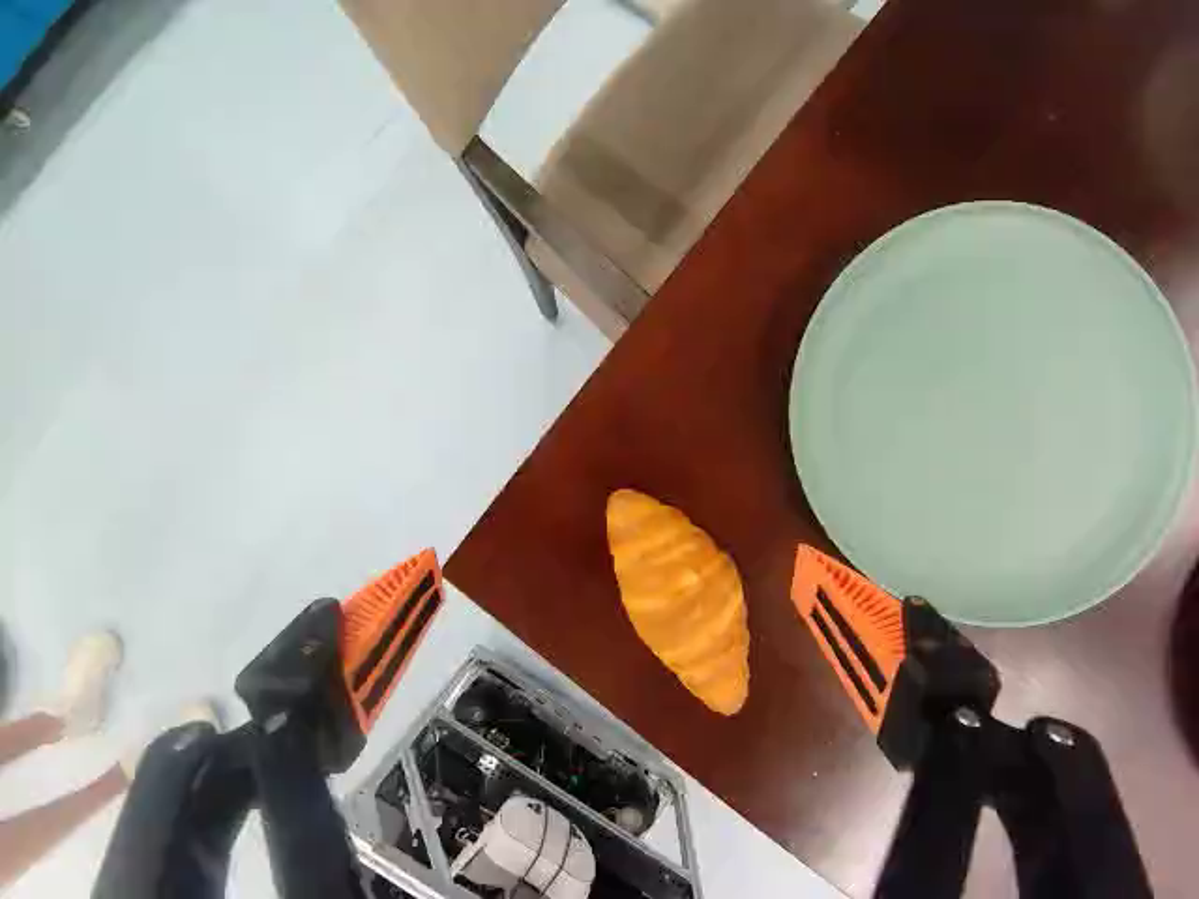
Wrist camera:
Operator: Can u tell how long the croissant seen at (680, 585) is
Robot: 0.119 m.
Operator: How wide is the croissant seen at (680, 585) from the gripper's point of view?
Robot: 0.064 m.
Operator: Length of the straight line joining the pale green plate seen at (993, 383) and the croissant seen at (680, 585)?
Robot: 0.235 m.
